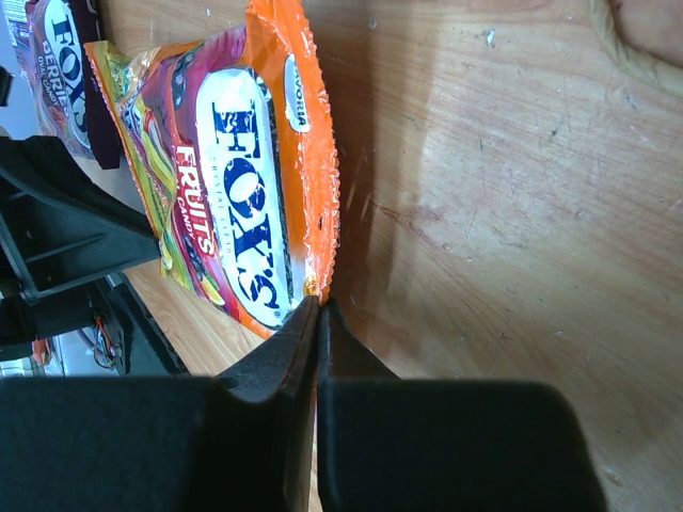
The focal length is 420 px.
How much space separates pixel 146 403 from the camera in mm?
32

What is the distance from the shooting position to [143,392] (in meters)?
0.033

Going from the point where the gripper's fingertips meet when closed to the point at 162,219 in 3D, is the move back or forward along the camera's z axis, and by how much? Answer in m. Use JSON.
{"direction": "forward", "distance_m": 0.061}

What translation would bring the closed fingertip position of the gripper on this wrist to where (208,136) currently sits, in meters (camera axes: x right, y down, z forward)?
(-0.041, -0.063, 0.003)

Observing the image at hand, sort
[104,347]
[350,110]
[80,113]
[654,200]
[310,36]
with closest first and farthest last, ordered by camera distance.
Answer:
[654,200] → [310,36] → [350,110] → [80,113] → [104,347]

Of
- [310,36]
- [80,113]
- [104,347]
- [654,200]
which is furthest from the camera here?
[104,347]

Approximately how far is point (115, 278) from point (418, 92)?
40.5 cm

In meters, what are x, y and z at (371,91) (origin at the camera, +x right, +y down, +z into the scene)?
(0.011, -0.051, 0.131)

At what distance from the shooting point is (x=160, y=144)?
18.2 centimetres

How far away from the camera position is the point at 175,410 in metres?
0.032

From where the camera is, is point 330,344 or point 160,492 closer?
point 160,492

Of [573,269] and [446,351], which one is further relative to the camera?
[446,351]

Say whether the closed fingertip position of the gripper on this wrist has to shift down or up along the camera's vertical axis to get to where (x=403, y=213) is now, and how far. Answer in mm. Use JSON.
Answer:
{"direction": "up", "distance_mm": 32}

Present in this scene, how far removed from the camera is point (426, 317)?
134mm

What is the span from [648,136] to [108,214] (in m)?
0.272

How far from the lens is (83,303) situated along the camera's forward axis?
1.407ft

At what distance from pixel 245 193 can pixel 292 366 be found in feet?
0.270

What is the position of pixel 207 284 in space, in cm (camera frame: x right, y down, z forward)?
(-6.0, 1.4, 19.2)

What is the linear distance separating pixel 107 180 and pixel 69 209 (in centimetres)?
12.4

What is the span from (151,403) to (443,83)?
0.109 meters

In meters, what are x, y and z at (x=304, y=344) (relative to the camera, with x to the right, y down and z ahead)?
(-0.008, 0.022, 0.100)

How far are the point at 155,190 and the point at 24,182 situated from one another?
100 millimetres

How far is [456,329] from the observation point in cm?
12.6

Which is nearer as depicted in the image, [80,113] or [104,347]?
[80,113]

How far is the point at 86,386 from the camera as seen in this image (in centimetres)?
3.3

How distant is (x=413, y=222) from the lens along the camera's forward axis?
0.426 ft

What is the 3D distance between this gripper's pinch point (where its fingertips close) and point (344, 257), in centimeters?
2.1
